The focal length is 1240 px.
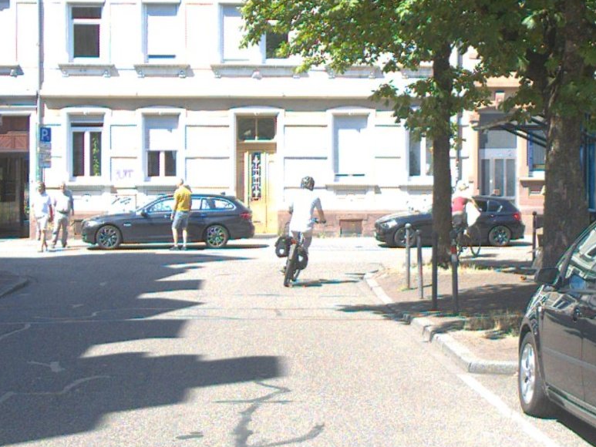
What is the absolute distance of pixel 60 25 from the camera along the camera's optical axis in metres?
39.2

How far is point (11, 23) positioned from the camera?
3921 centimetres

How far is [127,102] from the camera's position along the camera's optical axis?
39.3 m

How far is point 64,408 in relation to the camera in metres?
9.45

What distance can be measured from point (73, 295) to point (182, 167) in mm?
19545

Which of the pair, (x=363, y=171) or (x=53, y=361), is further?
(x=363, y=171)

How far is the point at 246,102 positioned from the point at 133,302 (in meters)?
21.6

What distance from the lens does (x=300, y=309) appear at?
57.0ft

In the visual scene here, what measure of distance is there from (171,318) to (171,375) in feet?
16.6

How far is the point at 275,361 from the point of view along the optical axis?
1212 cm

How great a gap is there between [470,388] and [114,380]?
3095mm

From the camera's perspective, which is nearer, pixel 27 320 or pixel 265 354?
pixel 265 354

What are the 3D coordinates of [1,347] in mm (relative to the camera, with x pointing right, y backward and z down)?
(-3188, -13460, 1280)

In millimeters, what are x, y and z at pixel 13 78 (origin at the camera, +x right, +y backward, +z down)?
(-8943, -39118, -4355)

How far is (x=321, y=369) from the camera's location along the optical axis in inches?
455

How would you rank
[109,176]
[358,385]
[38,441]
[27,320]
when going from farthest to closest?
[109,176], [27,320], [358,385], [38,441]

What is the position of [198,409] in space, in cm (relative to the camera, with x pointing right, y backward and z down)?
(-74, -932, 132)

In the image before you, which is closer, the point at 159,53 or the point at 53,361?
the point at 53,361

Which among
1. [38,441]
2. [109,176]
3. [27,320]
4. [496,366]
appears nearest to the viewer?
[38,441]

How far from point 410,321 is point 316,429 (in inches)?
296

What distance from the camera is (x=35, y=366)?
1198cm

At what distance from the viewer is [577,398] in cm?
884

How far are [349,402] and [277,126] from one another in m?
30.2
